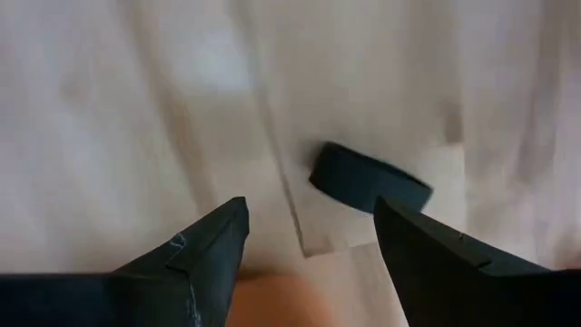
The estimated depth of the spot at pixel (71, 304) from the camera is 3.4 cm.
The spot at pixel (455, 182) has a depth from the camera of 14.7 cm.
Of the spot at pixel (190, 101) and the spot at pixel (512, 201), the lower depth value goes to the spot at pixel (190, 101).
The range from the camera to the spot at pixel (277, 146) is 13.8 cm.
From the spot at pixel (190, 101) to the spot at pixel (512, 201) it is 16.8 cm.
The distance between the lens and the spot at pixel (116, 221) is 14.8 cm.
